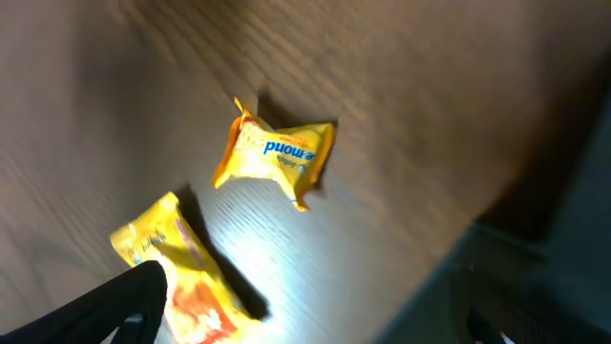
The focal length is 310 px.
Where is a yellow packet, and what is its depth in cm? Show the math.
Pixel: (281, 156)
Endpoints: (228, 143), (320, 168)
Span in the image = sqrt((320 - 228)^2 + (168 - 143)^2) = 95 px
Physical span ≈ 6.4 cm
Distance from the camera = focal length * physical span / span in the image = 310 * 6.4 / 95 = 20.9 cm
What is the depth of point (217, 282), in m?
0.224
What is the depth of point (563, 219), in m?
0.196
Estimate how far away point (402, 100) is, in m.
0.216
